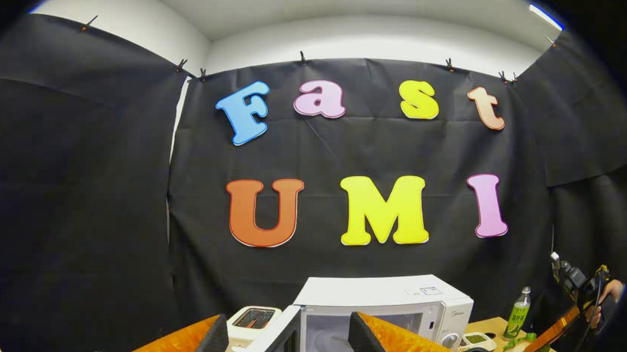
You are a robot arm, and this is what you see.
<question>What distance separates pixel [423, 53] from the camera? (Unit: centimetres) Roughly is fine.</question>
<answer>~108 cm</answer>
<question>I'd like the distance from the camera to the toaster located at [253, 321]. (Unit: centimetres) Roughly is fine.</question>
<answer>~45 cm</answer>
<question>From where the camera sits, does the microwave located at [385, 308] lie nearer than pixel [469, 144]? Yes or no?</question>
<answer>yes</answer>
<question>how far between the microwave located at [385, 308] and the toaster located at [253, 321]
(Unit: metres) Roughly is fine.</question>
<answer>~0.31 m</answer>
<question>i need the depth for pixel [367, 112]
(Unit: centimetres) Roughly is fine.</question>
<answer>~99 cm</answer>
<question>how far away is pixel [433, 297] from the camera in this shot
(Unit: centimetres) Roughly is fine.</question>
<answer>~41 cm</answer>
